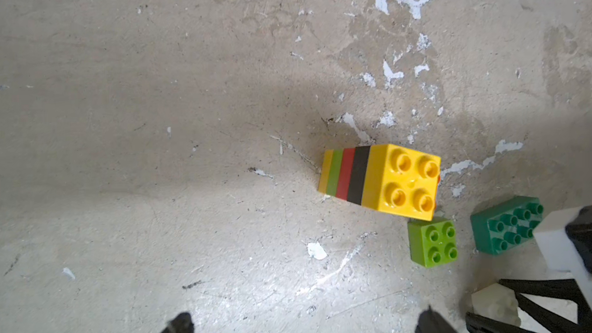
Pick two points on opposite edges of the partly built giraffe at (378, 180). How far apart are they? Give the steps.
Actual size ≈ 3.1 cm
Opposite edges: (372, 209), (388, 144)
Apparent size = √((388 - 372)² + (209 - 144)²) = 67 px
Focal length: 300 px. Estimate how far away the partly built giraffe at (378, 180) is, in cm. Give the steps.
Distance from the camera = focal length × actual size / apparent size = 300 × 3.1 / 67 = 13.9 cm
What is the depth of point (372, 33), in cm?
25.4
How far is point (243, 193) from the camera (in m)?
0.222
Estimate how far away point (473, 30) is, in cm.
28.4
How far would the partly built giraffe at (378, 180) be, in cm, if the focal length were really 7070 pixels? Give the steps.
Distance from the camera = focal length × actual size / apparent size = 7070 × 3.1 / 67 = 327.1 cm
